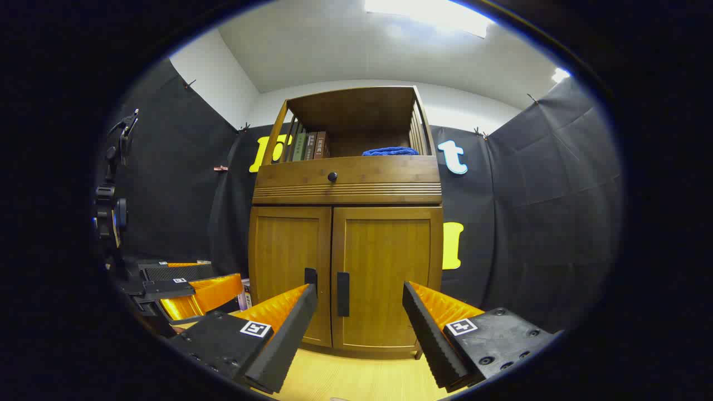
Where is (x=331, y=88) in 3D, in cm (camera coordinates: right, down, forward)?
(-33.8, -173.9, 187.3)

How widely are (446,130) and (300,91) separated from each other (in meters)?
1.957

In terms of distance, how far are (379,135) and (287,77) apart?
216.1 cm

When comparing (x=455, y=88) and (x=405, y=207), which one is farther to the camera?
(x=455, y=88)

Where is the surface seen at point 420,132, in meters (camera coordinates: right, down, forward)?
(0.245, -0.316, 0.606)

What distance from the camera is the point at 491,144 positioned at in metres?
0.991

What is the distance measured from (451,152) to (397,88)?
662 mm

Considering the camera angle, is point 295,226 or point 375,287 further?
point 295,226

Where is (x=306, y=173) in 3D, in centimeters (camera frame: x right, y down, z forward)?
(-14.9, -10.3, 49.4)

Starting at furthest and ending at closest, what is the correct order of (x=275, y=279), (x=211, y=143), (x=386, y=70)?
1. (x=386, y=70)
2. (x=211, y=143)
3. (x=275, y=279)

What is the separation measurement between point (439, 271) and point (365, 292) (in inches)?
7.58

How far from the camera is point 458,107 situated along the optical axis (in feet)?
5.494

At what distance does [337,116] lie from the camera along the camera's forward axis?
807 mm

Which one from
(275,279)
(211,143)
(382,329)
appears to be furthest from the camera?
(211,143)

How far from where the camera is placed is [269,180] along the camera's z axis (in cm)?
50.6

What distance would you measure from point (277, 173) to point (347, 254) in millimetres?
349

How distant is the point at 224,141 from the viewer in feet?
3.027

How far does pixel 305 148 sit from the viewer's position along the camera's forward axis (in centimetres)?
78.1

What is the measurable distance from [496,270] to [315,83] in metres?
3.024

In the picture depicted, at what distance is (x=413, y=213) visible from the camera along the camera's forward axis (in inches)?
16.43

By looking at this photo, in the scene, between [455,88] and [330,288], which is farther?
[455,88]

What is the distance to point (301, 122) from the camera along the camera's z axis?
847 mm

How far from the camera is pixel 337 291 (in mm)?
382
